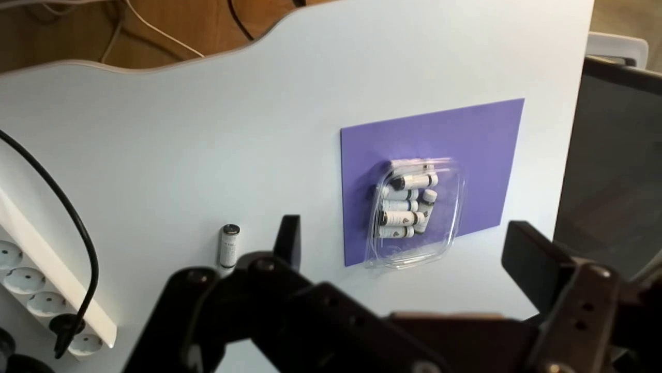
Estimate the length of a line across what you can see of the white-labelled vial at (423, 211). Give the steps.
Physical size ≈ 8.1 cm
Endpoints: (416, 233), (431, 190)
Size in the image = √((431 - 416)² + (233 - 190)²) = 46 px
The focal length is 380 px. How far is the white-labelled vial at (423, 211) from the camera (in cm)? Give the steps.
Distance from the camera = focal length · physical size / size in the image = 380 · 8.1 / 46 = 66.9 cm
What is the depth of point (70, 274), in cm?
50.0
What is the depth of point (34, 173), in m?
0.437
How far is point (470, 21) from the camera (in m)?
0.532
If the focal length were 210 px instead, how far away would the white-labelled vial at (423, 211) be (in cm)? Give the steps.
Distance from the camera = focal length · physical size / size in the image = 210 · 8.1 / 46 = 37.0 cm
